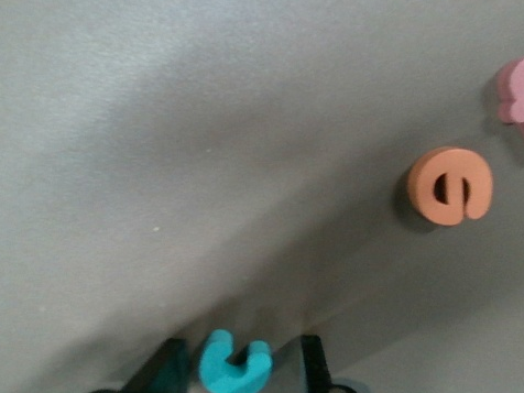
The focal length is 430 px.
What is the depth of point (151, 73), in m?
0.130
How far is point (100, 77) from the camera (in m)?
0.129
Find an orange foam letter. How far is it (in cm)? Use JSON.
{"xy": [464, 192], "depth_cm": 14.1}
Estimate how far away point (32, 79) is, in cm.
12.8
